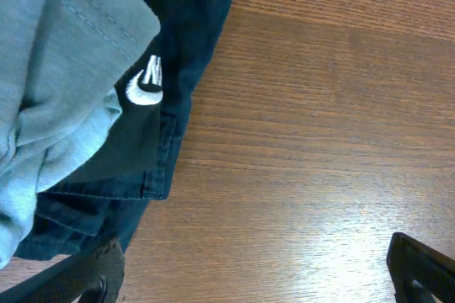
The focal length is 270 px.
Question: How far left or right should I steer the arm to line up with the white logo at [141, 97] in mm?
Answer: It comes to 54 mm to the left.

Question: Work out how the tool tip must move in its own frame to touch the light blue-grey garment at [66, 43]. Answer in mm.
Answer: Go 61 mm to the left, 65 mm up and 24 mm forward.

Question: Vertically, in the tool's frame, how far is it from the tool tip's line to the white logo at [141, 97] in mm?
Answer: Nudge it 38 mm up.

